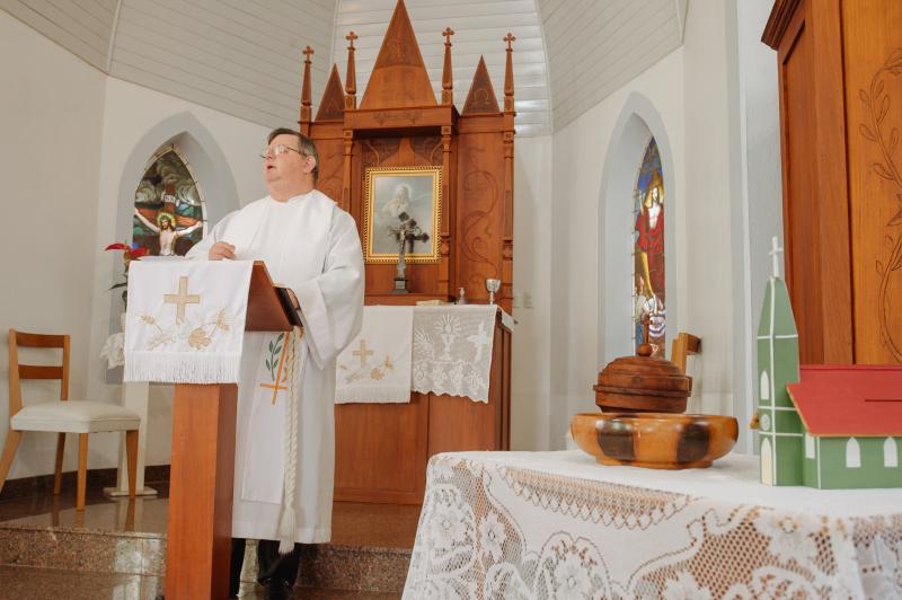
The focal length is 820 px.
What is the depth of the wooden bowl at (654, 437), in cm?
126.5
